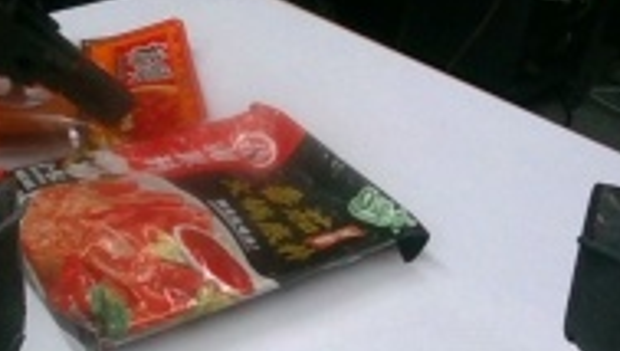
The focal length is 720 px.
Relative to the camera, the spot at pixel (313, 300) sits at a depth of 37.0 cm.
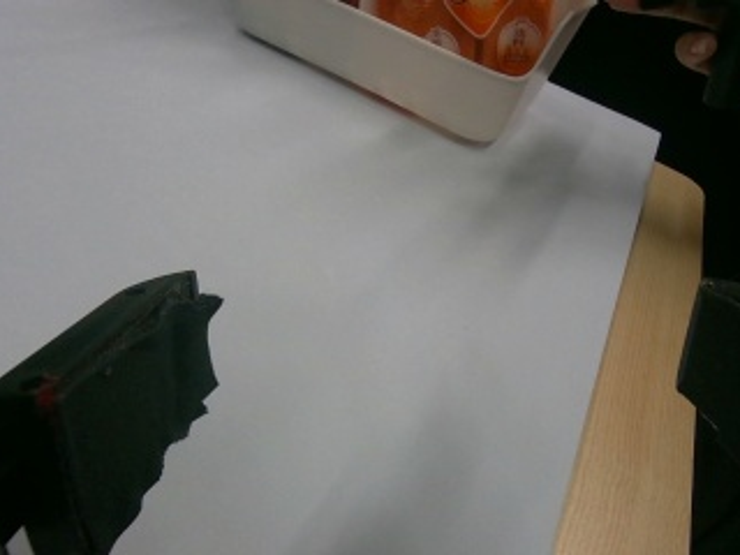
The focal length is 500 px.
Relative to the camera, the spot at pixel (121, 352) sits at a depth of 6.9 cm.
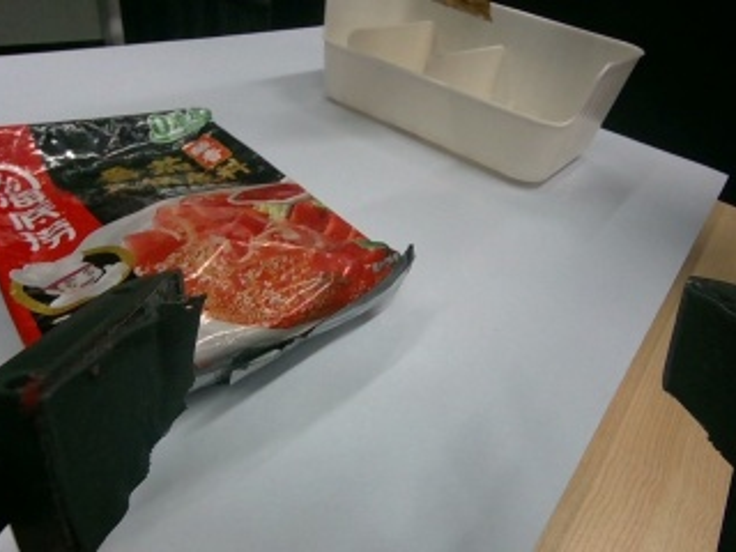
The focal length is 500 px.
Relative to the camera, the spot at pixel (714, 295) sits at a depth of 7.8 cm.
